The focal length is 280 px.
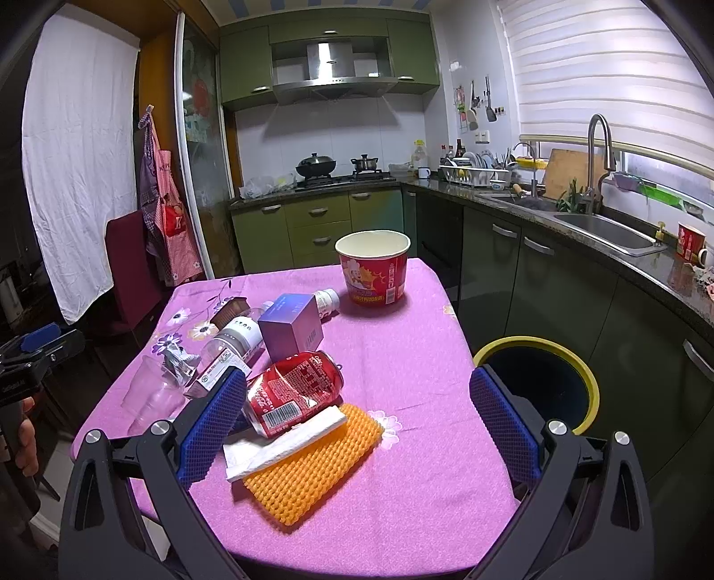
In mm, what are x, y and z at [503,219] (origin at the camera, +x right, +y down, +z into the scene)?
(526, -269, 853)

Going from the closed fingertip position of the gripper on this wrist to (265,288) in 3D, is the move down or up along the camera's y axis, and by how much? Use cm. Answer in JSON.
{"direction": "up", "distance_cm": 5.2}

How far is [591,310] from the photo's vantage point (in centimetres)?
51.5

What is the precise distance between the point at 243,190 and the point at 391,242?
6.180 feet

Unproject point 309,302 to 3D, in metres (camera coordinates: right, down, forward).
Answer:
(-0.063, 0.009, 0.378)

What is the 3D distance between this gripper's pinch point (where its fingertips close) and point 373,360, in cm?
24.7

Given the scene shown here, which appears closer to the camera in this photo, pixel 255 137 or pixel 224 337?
pixel 224 337

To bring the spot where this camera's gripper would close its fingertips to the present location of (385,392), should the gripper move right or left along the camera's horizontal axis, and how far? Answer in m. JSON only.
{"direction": "right", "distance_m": 0.036}

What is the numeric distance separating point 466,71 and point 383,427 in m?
2.25

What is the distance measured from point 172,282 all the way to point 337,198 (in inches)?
48.20

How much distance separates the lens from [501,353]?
1.420ft

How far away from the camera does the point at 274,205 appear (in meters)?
1.83

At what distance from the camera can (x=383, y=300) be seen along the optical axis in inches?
19.08

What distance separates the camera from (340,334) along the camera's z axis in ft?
1.41

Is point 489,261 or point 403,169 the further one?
point 403,169

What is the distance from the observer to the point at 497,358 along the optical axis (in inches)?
17.05

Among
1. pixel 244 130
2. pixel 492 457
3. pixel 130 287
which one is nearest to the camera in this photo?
pixel 492 457

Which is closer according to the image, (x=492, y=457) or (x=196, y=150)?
(x=492, y=457)

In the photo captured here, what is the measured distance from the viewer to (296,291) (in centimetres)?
56.8

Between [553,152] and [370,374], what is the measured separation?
1470mm

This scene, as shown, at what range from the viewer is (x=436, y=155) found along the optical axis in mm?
2081

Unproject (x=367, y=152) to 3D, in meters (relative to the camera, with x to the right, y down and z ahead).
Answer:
(0.111, -1.260, 2.200)

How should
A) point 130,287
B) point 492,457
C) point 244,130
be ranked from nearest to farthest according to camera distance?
point 492,457
point 130,287
point 244,130

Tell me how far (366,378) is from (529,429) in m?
0.29

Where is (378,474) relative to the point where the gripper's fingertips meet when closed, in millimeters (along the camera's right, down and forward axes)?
(21, 132, 91)

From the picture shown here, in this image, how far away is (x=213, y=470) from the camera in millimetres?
222

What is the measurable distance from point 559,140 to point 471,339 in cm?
117.2
